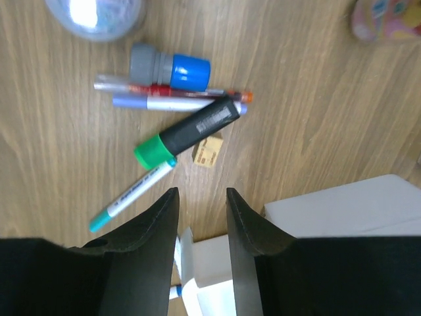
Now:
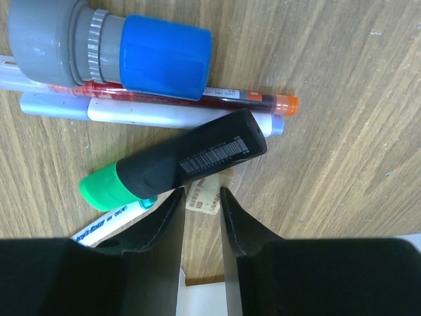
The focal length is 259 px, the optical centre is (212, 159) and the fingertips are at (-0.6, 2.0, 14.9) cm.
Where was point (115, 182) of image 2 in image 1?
[158, 144]
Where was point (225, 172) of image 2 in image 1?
[218, 137]
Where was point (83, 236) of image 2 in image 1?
[126, 195]
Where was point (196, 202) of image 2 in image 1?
[201, 158]
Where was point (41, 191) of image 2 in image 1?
[103, 163]
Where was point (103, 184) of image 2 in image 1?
[150, 147]
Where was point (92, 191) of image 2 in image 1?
[143, 153]
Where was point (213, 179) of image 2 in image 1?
[212, 141]
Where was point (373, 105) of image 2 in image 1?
[291, 96]
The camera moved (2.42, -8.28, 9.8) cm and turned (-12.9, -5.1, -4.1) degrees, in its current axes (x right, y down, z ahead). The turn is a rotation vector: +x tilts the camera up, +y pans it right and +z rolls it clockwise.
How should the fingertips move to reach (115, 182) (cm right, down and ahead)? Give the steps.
Same point in image 1: (158, 144)
Lens distortion: small
Without the rotation = (158, 144) rotated by (12.9, 5.1, 4.1) degrees = (183, 81)
Disparity in y = 81 - 182 = -101 px
Pixels from centre = 81 - 159 = -78 px
Depth = (focal length × move down - pixels from centre × move ahead) / disparity = (259 × (-8.28) - (-78) × 9.8) / (-101) = (-2144.52 - (-764.4)) / (-101) = -1380.12 / (-101) = 13.7 cm
Right of the camera = (x - centre x) × depth / focal length = (115 - 212) × 13.7 / 259 = -5.1 cm
Down from the camera = (y - centre y) × depth / focal length = (182 - 159) × 13.7 / 259 = 1.2 cm
Offset = (right, down, depth) - fingertips = (-5.1, 1.2, 13.7) - (-0.6, 2.0, 14.9) = (-4.5, -0.8, -1.2) cm
Would the fingertips close on that exact spot? maybe
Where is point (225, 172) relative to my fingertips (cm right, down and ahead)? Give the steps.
Same point in image 1: (218, 137)
Lens distortion: small
Without the rotation = (218, 137) rotated by (12.9, 5.1, 4.1) degrees = (246, 77)
Disparity in y = 77 - 172 = -95 px
Pixels from centre = 77 - 159 = -82 px
Depth = (focal length × move down - pixels from centre × move ahead) / disparity = (259 × (-8.28) - (-82) × 9.8) / (-95) = (-2144.52 - (-803.6)) / (-95) = -1340.92 / (-95) = 14.1 cm
Right of the camera = (x - centre x) × depth / focal length = (225 - 212) × 14.1 / 259 = 0.7 cm
Down from the camera = (y - centre y) × depth / focal length = (172 - 159) × 14.1 / 259 = 0.7 cm
Offset = (right, down, depth) - fingertips = (0.7, 0.7, 14.1) - (-0.6, 2.0, 14.9) = (1.3, -1.3, -0.8) cm
Would the fingertips close on that exact spot? maybe
